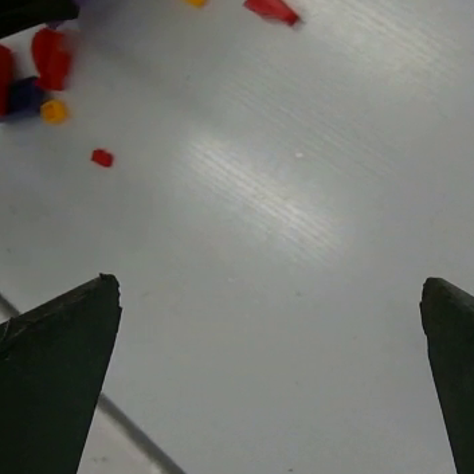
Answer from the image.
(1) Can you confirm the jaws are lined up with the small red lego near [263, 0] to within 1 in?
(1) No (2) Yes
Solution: 1
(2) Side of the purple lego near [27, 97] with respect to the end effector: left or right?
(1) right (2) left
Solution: 2
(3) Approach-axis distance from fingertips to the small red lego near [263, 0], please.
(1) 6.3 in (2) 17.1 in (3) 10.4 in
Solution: 3
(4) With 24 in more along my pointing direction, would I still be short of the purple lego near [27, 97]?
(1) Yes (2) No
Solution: 2
